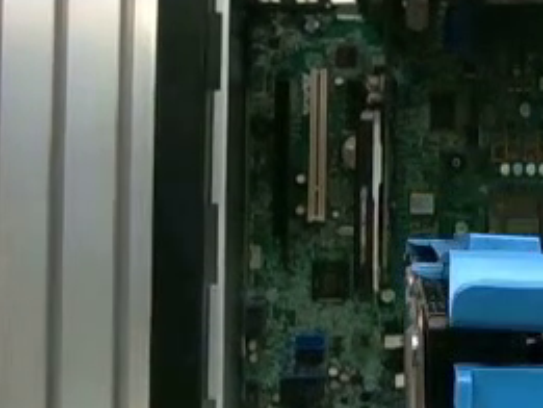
what's the real distance point 142,257 to point 213,171
Report lengths in centimeters.
19 cm
Judging from the image, how far is point 17,221 from point 267,88 (centimeters)?
17 cm
Taking point 207,379 as the closer one, how much farther is point 142,257 (centimeters)?
18 cm
what's the real distance point 165,265 to point 188,155
Report lengths in centimeters.
4 cm
Need depth of point 267,88 from the camera. Report lengths in centimeters.
48 cm
Which is further off, point 165,265 or point 17,221?
Point 17,221
Estimate depth: point 213,171. Report lengths in centimeters.
33 cm
I need to know: is point 188,155 over 20 cm from the camera? Write 1 for yes and 0 for no.
1
